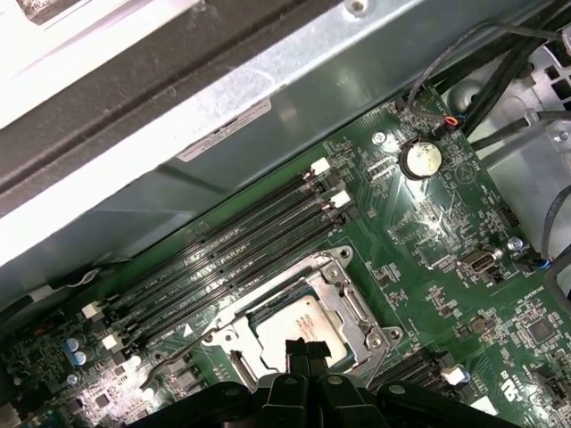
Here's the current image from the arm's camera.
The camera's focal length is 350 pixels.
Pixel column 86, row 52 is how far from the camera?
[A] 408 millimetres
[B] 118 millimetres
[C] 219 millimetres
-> C
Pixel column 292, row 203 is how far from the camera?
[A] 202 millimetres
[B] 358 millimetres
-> A
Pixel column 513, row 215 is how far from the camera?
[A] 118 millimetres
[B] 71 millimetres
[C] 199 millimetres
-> C
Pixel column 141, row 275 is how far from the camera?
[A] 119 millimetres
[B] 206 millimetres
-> B
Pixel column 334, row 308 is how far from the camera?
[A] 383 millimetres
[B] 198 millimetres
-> B
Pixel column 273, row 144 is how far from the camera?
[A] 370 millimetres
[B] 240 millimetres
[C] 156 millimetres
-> C
